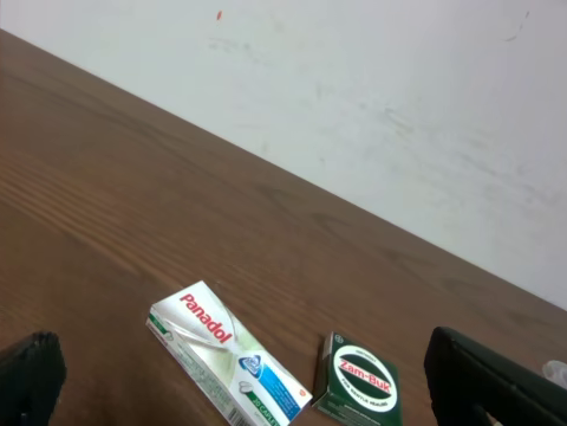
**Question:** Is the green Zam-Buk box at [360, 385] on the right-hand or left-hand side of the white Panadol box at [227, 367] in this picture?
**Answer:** right

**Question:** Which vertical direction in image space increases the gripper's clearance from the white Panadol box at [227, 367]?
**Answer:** up

